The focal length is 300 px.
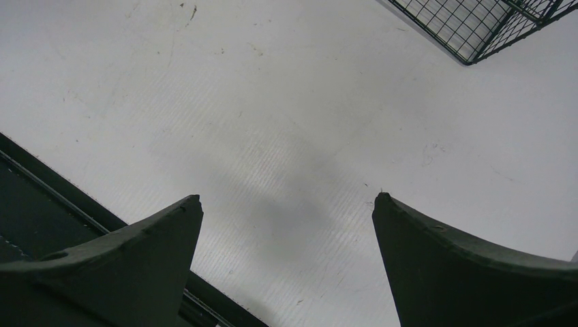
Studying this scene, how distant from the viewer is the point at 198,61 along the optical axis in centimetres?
32.5

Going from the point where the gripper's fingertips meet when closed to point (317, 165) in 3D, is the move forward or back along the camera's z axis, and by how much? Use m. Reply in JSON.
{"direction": "forward", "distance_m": 0.167}

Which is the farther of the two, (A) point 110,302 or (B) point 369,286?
(B) point 369,286

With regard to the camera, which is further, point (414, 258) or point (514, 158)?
point (514, 158)

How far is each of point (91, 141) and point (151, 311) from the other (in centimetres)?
29.7

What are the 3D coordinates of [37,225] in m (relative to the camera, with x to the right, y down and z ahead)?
(-0.277, 0.065, 0.321)

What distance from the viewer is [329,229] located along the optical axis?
31.2 centimetres

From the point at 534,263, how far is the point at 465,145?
0.289 meters

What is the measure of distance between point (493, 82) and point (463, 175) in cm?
10.7

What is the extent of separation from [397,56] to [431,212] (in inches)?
6.77

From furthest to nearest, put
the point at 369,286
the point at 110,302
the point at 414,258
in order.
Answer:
the point at 369,286, the point at 414,258, the point at 110,302

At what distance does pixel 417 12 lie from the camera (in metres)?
0.322

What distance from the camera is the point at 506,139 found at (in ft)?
1.028

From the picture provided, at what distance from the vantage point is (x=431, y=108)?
0.317 m

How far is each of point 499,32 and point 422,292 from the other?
34.3 centimetres

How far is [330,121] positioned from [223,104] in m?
0.117

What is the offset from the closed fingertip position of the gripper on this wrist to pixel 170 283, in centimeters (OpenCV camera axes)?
(-4.3, 2.6, -3.9)

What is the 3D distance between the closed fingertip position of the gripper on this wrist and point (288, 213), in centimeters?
16.8

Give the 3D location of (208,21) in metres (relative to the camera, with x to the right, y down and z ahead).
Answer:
(-0.091, -0.162, 0.328)

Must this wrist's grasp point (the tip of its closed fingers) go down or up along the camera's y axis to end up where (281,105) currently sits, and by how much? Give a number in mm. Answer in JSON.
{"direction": "up", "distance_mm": 84}

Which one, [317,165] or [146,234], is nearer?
[146,234]

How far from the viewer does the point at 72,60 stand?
32.9cm

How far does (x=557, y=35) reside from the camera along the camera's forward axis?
0.319 m

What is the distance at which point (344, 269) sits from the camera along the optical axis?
31.0 cm

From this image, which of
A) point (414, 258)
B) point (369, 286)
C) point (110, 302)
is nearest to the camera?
point (110, 302)

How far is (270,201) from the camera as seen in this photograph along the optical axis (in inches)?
12.41

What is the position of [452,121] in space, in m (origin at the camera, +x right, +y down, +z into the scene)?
(0.176, -0.048, 0.316)
